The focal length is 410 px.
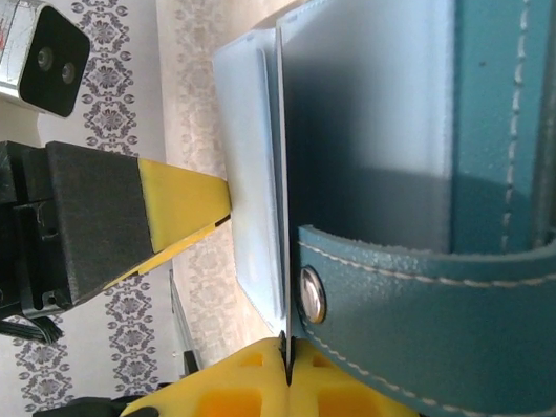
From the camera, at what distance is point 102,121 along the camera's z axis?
59.7cm

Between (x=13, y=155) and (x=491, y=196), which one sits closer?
(x=491, y=196)

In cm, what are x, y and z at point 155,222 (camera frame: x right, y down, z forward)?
(-4.4, 0.5, 15.1)

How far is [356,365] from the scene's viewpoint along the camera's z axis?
0.207 feet

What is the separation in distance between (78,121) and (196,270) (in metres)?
0.345

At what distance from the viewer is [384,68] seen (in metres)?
0.069

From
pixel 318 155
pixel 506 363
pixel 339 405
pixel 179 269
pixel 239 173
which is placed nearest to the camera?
pixel 506 363

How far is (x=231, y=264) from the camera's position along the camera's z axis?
24.3 cm

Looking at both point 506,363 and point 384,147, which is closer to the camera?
point 506,363

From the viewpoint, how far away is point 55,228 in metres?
0.154

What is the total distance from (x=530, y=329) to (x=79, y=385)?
77.1 centimetres

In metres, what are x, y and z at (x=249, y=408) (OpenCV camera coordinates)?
(-0.005, 0.034, 0.071)

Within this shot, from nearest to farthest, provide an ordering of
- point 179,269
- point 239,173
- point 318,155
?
point 318,155 → point 239,173 → point 179,269

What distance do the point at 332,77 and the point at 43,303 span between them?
138 mm

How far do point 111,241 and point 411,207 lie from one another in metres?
0.118

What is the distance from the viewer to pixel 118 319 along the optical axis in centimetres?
67.2

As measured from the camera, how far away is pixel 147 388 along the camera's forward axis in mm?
717

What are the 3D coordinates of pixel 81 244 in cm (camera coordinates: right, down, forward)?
(-7.1, 1.3, 15.0)

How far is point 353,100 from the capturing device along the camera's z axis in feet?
0.263

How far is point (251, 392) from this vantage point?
7.0 cm

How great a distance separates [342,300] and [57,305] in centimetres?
13.2

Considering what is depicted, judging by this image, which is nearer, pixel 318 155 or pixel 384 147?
pixel 384 147

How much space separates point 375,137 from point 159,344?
0.713 m
